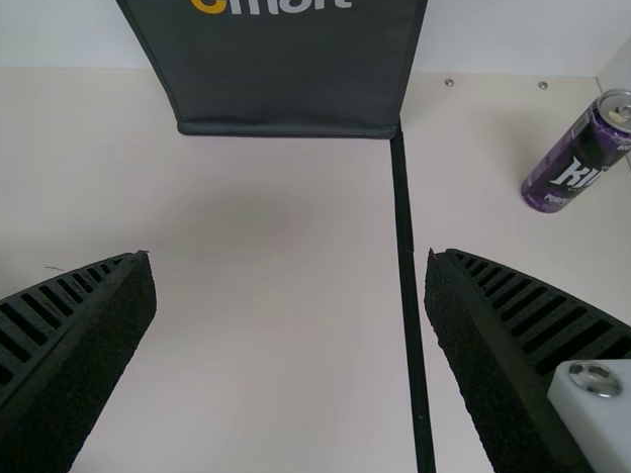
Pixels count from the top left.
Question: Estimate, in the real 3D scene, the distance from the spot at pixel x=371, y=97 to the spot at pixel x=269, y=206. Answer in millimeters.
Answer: 182 millimeters

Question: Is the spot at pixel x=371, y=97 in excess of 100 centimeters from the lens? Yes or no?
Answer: no

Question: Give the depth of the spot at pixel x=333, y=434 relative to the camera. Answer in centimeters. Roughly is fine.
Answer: 39 centimeters

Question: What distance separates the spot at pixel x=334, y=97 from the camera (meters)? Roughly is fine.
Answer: 0.48 meters

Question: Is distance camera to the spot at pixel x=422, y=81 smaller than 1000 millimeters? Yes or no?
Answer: yes

